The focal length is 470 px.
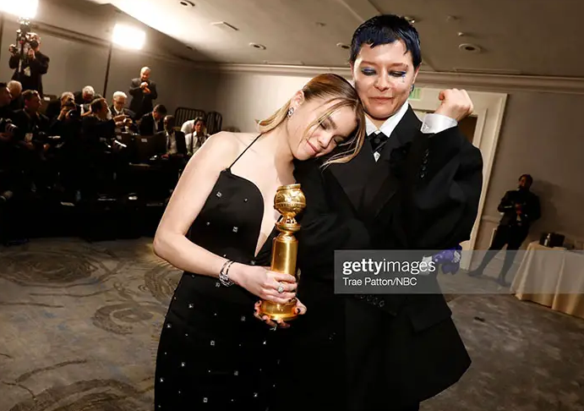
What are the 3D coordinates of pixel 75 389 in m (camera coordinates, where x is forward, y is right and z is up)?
(3.12, -1.44, -1.22)

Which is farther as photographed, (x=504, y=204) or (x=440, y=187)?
(x=504, y=204)

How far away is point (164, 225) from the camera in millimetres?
1561

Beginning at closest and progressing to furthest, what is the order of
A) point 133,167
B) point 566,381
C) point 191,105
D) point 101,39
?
point 566,381, point 133,167, point 101,39, point 191,105

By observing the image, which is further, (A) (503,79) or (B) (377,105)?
(A) (503,79)

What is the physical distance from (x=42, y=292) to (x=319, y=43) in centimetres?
660

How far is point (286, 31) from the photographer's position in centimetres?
881

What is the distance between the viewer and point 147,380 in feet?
11.1

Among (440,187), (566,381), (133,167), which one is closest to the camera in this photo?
(440,187)

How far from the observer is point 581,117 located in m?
7.69

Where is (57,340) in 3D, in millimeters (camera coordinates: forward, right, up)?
(3734, -1869, -1073)

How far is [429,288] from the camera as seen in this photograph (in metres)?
1.49

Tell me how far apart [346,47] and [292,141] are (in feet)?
25.2

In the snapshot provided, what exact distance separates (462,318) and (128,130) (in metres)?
5.92

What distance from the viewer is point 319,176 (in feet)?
5.11

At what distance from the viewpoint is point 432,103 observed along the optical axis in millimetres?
9102

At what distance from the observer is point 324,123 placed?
4.77 feet

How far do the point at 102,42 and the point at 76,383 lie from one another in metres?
9.75

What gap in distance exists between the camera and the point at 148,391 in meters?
3.26

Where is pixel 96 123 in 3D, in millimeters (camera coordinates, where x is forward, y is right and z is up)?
(6571, -2734, 1154)

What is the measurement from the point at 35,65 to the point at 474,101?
8.15 metres

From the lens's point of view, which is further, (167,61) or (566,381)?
(167,61)

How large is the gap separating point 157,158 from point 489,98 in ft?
19.4
